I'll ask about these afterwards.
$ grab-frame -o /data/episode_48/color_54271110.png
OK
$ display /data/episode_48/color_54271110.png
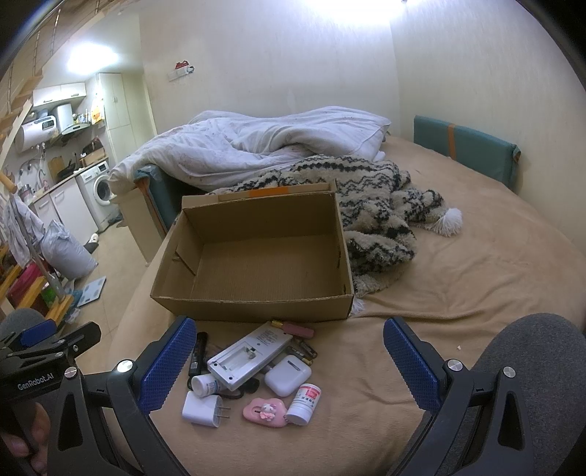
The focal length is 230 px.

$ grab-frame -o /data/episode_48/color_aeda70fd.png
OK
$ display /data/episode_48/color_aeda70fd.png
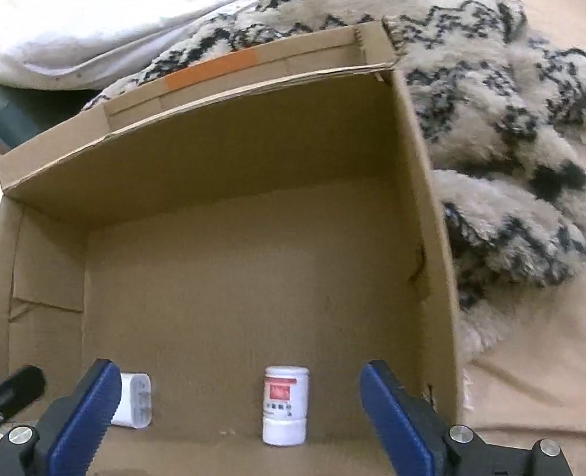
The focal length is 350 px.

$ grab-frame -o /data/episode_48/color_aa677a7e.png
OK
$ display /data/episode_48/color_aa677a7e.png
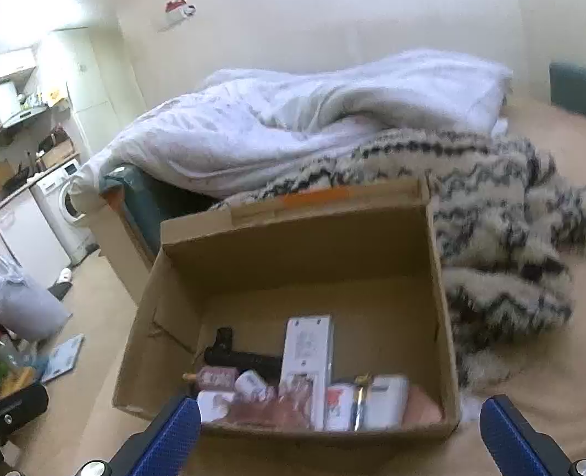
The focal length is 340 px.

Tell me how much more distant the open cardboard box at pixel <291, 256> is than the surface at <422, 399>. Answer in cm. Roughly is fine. roughly 12 cm
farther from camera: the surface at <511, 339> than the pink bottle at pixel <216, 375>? no
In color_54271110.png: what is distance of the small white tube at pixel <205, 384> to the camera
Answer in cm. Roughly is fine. roughly 22 cm
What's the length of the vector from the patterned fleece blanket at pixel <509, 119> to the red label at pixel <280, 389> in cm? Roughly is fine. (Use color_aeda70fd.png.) roughly 23 cm
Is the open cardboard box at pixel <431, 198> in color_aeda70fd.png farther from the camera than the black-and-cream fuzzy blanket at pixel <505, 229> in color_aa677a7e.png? no
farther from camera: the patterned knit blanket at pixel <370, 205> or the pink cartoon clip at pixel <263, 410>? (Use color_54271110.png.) the patterned knit blanket
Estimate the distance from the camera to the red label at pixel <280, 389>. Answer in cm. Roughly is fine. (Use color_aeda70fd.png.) roughly 19 cm
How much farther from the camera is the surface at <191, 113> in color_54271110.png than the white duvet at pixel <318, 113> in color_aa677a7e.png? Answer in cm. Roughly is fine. 65 cm
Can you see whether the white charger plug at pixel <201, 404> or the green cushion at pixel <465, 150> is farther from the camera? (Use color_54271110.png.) the green cushion
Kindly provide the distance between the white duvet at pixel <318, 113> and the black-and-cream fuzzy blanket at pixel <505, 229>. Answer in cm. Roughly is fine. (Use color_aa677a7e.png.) roughly 59 cm
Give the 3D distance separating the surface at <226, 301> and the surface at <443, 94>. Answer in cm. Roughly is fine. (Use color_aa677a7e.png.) roughly 74 cm
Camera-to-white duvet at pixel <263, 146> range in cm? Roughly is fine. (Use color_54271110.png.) roughly 82 cm
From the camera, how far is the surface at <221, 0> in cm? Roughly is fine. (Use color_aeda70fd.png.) roughly 46 cm
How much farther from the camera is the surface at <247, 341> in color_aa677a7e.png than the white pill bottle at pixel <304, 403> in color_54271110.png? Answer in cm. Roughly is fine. 15 cm
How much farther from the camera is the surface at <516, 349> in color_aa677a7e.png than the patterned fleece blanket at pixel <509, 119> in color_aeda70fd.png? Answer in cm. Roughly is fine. 7 cm
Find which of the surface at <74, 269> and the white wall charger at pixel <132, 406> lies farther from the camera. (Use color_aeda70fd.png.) the surface at <74, 269>
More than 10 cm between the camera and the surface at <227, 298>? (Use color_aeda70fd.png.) yes
